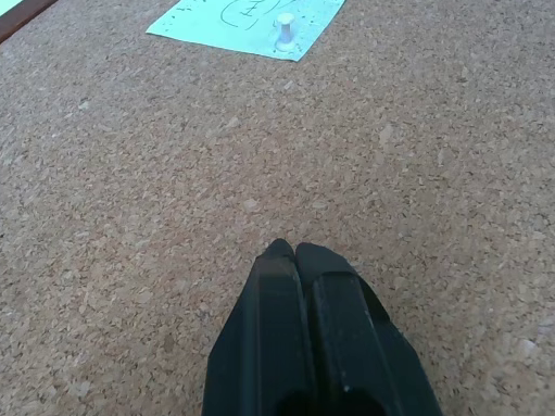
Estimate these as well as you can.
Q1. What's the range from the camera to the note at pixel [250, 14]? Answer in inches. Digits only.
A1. 7.3

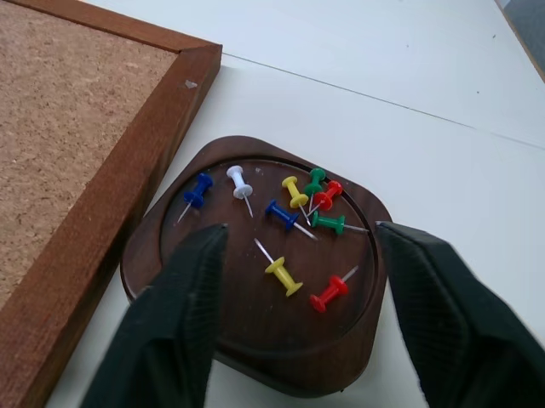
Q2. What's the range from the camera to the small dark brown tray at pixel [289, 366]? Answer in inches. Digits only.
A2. 4.2

